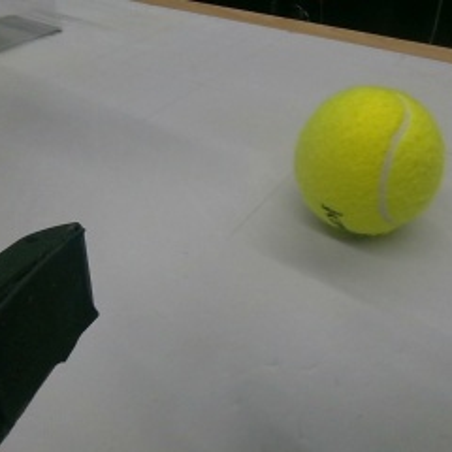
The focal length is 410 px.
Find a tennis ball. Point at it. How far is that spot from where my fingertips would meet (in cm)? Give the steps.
Where the fingertips would meet: pixel (287, 249), depth ≈ 11.2 cm
Tennis ball: pixel (371, 145), depth ≈ 15.7 cm
Ahead = object depth − fingertip depth = 15.7 − 11.2 = 4.5 cm
Right of the fingertips ≈ 3.6 cm
Down from the fingertips ≈ -3.7 cm
Distance = √(ahead² + right² + down²) = √(4.5² + 3.6² + (-3.7)²) = 6.8 cm
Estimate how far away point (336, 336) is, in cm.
16.0
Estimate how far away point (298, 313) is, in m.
0.168
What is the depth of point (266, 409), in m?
0.139
